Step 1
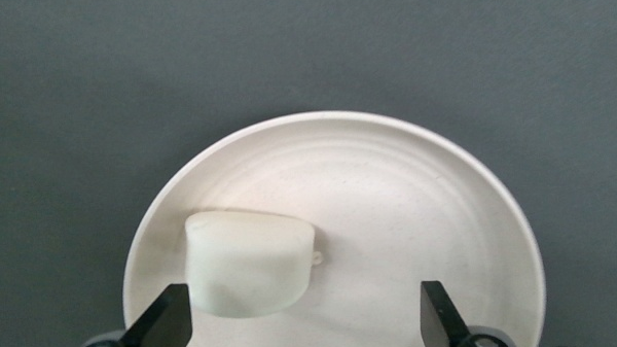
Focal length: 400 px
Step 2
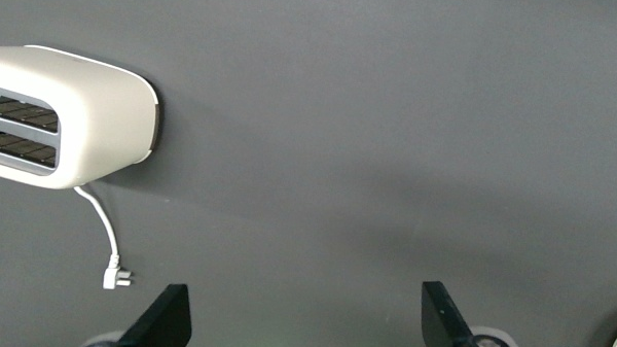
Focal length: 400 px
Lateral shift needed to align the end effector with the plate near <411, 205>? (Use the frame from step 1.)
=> 5.0 centimeters right
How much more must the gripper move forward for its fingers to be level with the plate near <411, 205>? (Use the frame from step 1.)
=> 3.8 centimeters
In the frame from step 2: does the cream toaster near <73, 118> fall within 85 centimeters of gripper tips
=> yes
